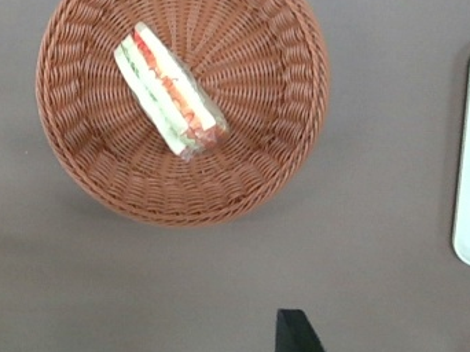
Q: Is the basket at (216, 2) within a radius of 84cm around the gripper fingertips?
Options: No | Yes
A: Yes
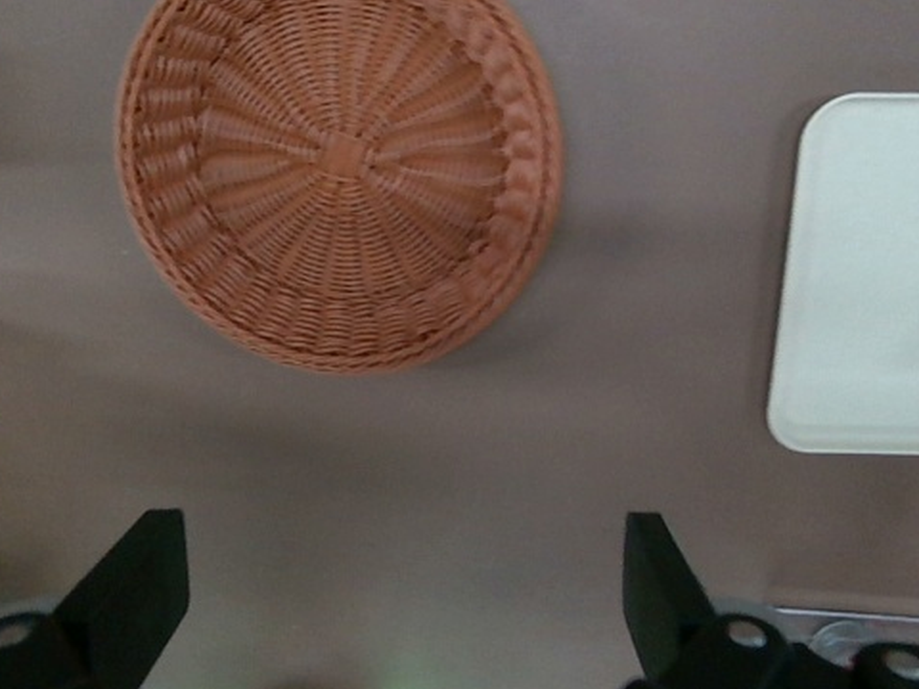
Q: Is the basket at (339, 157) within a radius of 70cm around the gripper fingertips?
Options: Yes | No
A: Yes
